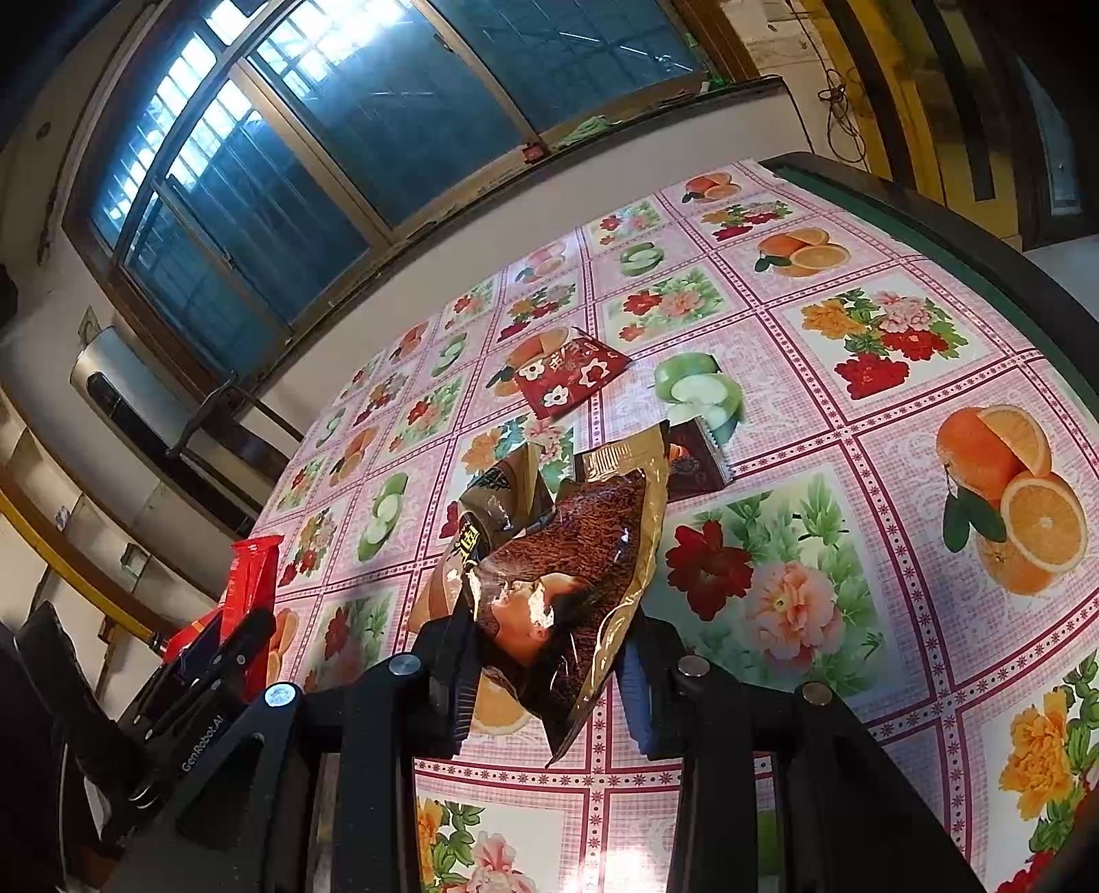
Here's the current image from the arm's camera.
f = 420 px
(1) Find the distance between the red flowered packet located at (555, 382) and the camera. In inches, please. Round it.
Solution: Approximately 11 inches
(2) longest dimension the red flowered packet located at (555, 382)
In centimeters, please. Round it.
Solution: Approximately 7 centimeters
